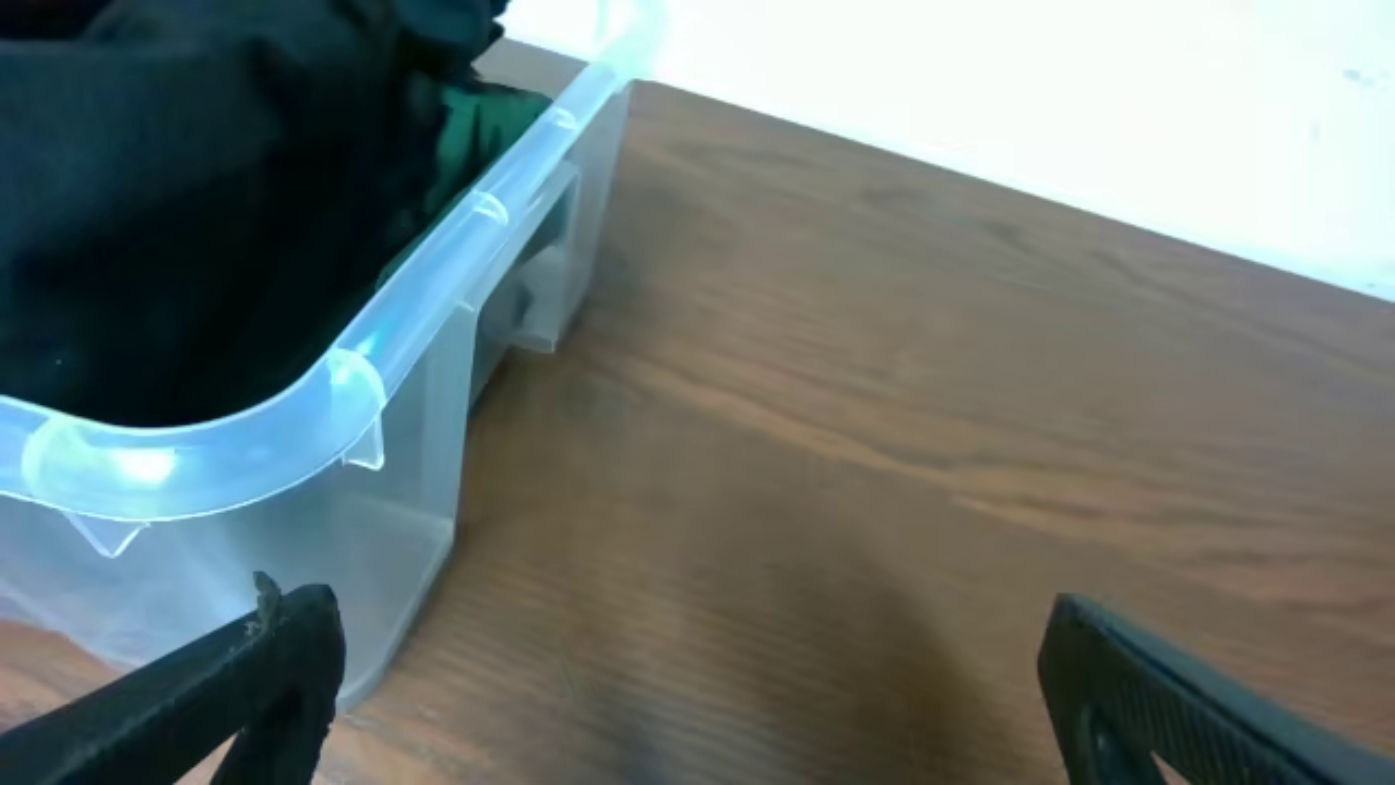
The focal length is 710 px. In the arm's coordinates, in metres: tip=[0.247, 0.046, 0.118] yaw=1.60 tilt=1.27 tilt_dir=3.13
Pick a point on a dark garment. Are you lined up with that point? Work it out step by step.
Dark garment: pixel (221, 129)
Going straight down, the gripper lands: below the picture
Error right in the picture ~ -0.099 m
Error up in the picture ~ 0.093 m
Picture right, in the arm's axes = (cos(yaw), sin(yaw)) = (cos(1.60), sin(1.60)) = (-0.029, 1.000)
Picture up, in the arm's axes = (-sin(yaw), cos(yaw)) = (-1.000, -0.029)
Move = error right * picture right + error up * picture up = -0.099 * (-0.029, 1.000) + 0.093 * (-1.000, -0.029) = (-0.090, -0.102) m
Goal = tip + move = (0.247, 0.046) + (-0.090, -0.102) = (0.157, -0.056) m
Distance to move = sqrt((-0.090)**2 + (-0.102)**2) = 0.136 m
Lined up (within 0.02 m)? 0.136 >= 0.02, so no
